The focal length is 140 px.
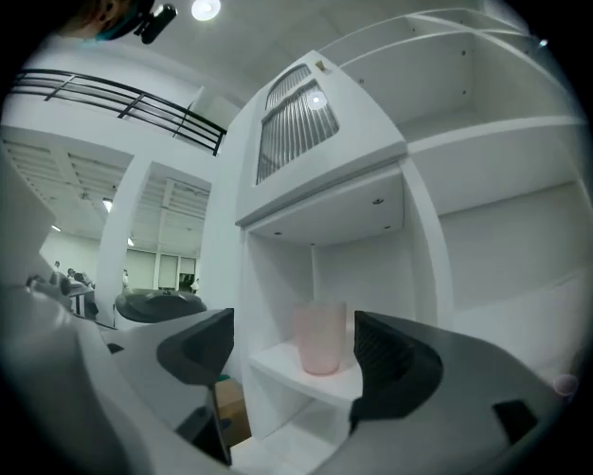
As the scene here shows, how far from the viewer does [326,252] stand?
0.41 metres

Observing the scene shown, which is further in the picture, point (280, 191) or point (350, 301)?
point (350, 301)

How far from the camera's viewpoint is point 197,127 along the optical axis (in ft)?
5.59

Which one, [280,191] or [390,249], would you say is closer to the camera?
[280,191]

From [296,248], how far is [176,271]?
21.268ft

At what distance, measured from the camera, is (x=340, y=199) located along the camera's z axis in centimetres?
17.1

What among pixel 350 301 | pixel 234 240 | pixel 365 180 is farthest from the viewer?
pixel 234 240

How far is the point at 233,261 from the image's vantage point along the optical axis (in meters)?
0.79

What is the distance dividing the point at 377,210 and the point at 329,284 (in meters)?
0.26

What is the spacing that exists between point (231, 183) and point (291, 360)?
3.990 ft

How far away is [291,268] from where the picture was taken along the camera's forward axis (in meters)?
0.34

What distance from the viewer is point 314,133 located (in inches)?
7.66

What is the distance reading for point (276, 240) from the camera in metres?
0.32

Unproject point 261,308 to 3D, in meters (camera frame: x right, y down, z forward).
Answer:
(-0.066, 0.136, 0.252)

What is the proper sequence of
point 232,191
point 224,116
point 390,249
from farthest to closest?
point 224,116 > point 232,191 > point 390,249

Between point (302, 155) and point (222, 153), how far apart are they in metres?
2.07

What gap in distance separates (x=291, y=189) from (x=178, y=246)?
5594 mm

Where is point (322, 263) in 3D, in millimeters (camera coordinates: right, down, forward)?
(76, 75, 410)

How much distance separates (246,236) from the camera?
0.27 m

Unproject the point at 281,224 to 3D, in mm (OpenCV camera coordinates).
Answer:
(-25, -22, 239)

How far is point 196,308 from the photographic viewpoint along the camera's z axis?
2.003 ft

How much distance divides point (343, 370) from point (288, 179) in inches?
11.14

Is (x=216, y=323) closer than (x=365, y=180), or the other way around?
(x=216, y=323)
